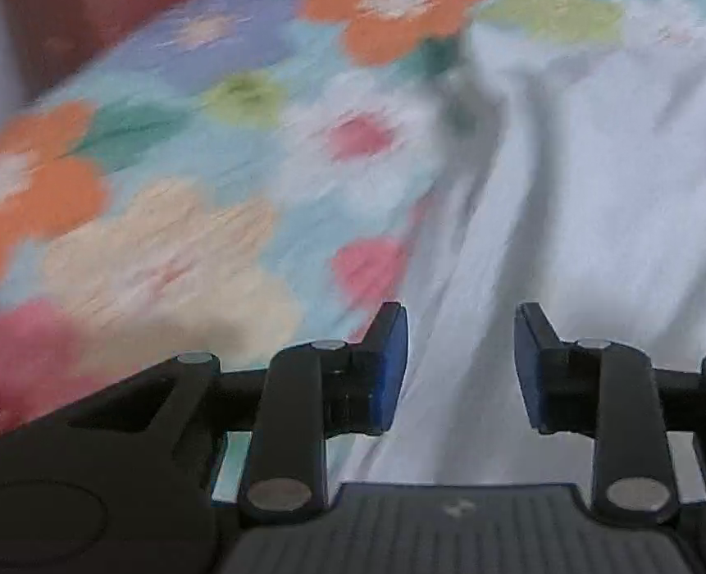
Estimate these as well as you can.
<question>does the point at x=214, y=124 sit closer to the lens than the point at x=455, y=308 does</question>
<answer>No</answer>
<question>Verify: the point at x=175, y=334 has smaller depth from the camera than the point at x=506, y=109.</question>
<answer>Yes</answer>
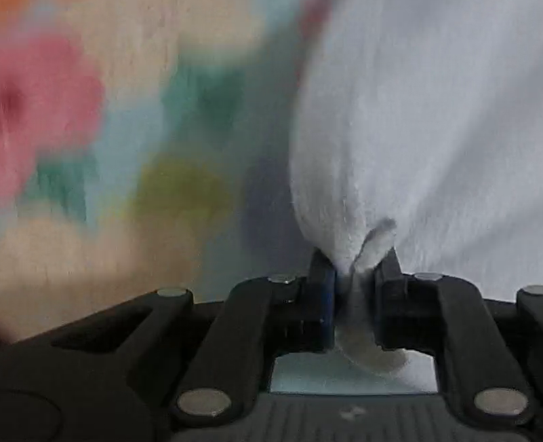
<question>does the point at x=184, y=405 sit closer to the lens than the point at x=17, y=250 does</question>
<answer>Yes</answer>
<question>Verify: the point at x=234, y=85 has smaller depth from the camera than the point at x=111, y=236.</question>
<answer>No</answer>
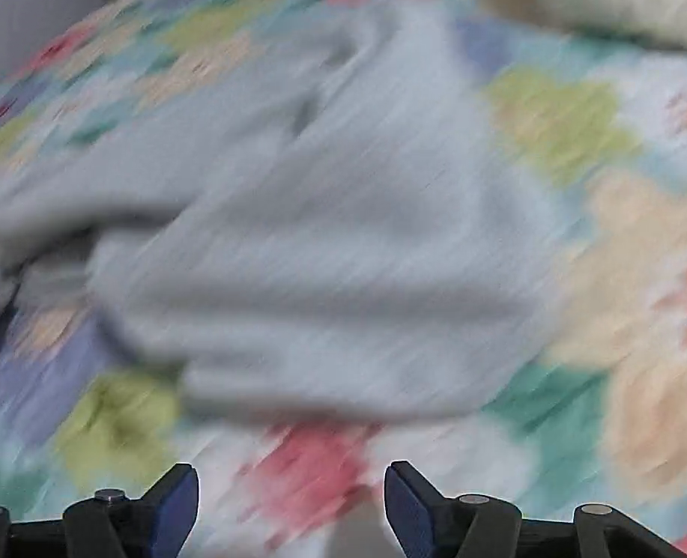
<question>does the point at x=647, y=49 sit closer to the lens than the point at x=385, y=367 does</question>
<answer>No</answer>
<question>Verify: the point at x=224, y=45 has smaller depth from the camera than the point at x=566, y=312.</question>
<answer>No</answer>
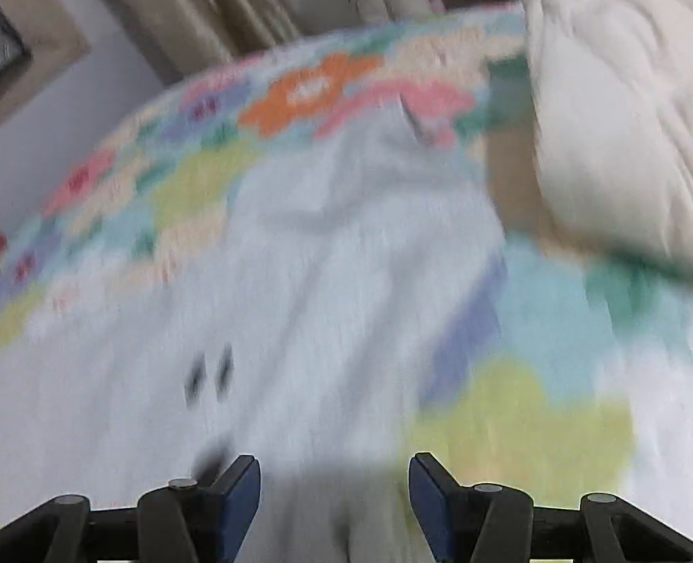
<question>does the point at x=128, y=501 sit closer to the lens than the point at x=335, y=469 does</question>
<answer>No</answer>
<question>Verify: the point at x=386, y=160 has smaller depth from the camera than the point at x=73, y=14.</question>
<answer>Yes</answer>
